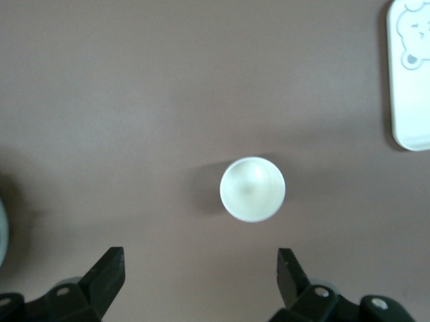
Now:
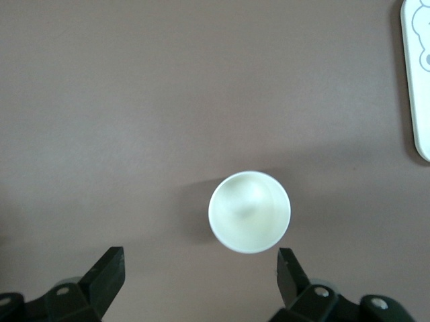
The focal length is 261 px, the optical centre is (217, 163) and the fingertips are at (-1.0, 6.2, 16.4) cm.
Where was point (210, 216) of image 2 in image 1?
[221, 193]
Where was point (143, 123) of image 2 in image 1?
[161, 113]
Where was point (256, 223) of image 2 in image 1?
[258, 197]
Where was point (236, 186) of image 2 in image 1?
[241, 168]
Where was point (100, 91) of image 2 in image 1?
[124, 86]
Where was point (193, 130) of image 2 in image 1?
[204, 120]
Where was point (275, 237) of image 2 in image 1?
[273, 208]
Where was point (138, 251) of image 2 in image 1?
[159, 221]
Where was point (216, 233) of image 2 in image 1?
[226, 206]
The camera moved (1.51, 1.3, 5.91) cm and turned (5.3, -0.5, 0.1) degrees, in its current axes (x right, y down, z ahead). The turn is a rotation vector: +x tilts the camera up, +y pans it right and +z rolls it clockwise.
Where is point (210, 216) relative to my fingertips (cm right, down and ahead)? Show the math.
In image 1: (221, 193)
Lens distortion: small, but there's too little parallax to triangulate reliably
Estimated depth ≈ 24.2 cm
Right of the camera = (x - centre x) × depth / focal length = (210 - 217) × 24.2 / 261 = -0.6 cm
Down from the camera = (y - centre y) × depth / focal length = (216 - 163) × 24.2 / 261 = 4.9 cm
Offset = (right, down, depth) - fingertips = (-0.6, 4.9, 24.2) - (-1.0, 6.2, 16.4) = (0.4, -1.3, 7.8) cm
Between the fingers? no
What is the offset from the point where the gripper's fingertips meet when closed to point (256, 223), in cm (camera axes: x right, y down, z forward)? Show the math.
In image 1: (258, 197)
Lens distortion: small
Corrected for the turn = (258, 197) rotated by (-5.3, 0.5, -0.1) degrees = (261, 222)
Shift in x = 261 - 256 = 5 px, too small to triangulate
Estimated depth ≈ 31.4 cm
Right of the camera ≈ 4.8 cm
Down from the camera ≈ 7.1 cm
Offset = (right, down, depth) - fingertips = (4.8, 7.1, 31.4) - (-1.0, 6.2, 16.4) = (5.8, 0.9, 15.0) cm
Between the fingers? no
